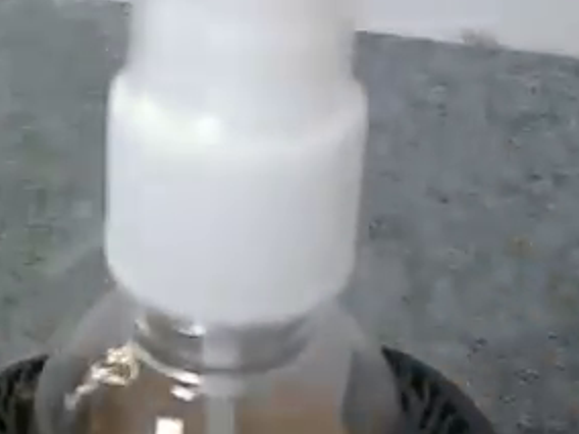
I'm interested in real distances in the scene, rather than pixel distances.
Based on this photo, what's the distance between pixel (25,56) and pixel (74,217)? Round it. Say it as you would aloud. eight centimetres
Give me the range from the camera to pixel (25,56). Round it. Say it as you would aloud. thirty-one centimetres
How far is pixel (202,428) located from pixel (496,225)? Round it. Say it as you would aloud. eighteen centimetres
